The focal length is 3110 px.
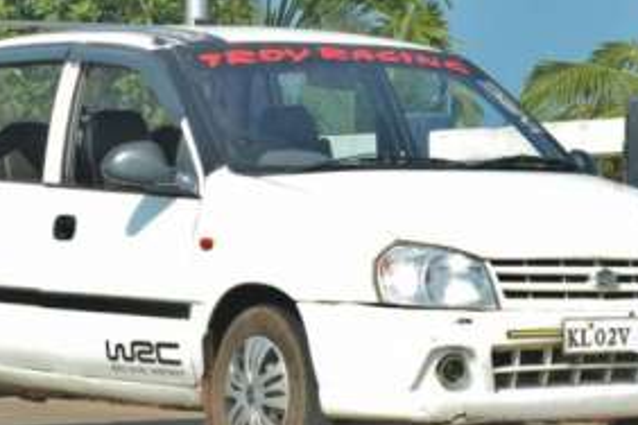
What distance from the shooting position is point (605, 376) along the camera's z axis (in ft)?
34.8

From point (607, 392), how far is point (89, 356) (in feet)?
7.00

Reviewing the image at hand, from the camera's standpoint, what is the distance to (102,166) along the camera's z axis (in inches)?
453

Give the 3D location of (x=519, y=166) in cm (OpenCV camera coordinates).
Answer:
(74, -17, 1149)

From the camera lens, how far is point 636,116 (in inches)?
688

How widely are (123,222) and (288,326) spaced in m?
1.12

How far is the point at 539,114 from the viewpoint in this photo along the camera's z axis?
3202 cm

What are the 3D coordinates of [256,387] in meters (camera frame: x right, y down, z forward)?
(-0.22, 0.61, 10.82)

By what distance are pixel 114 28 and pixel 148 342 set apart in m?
1.52

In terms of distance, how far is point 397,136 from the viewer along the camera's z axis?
11753mm

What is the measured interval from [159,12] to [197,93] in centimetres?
3306

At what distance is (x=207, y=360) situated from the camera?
1108cm

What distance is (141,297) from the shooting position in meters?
11.4

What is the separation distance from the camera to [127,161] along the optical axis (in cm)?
1129

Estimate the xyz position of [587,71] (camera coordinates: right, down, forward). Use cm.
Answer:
(299, -158, 3469)

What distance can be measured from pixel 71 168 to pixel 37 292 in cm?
50

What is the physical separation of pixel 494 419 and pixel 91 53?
2.66m

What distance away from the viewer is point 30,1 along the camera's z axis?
147ft
